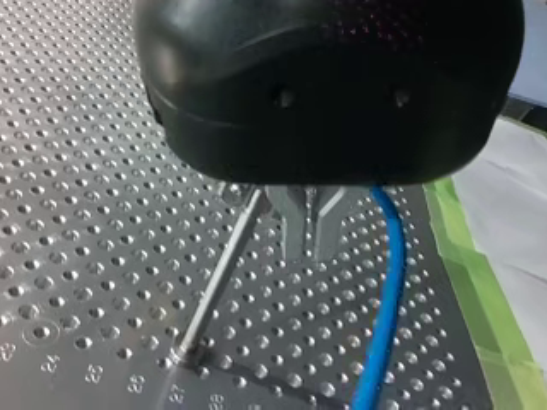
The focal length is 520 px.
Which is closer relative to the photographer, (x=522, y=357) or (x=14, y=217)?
(x=14, y=217)

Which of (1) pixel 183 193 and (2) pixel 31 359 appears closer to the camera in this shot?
(2) pixel 31 359

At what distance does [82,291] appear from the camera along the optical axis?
0.905 ft

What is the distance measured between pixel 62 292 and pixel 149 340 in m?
0.052

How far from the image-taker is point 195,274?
1.029ft

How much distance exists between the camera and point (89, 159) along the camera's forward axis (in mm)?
361

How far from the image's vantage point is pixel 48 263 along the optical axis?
0.280 meters

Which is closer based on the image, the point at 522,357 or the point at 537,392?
the point at 537,392

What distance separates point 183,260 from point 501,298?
0.262 m

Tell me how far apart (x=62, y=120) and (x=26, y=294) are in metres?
0.169

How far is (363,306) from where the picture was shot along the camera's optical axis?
34.8 centimetres

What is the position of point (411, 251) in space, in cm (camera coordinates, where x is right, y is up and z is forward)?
(11.2, -3.8, 42.1)

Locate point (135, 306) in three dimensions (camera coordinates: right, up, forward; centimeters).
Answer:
(-7.4, -5.5, 27.8)

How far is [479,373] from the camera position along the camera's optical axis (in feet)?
1.112

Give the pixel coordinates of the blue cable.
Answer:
[392,282]

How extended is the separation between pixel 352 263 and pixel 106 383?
200 mm

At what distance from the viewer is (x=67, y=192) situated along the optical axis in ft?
1.080

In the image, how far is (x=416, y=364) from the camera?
12.71 inches

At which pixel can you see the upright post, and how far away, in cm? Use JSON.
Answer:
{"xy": [221, 274], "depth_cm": 23.2}
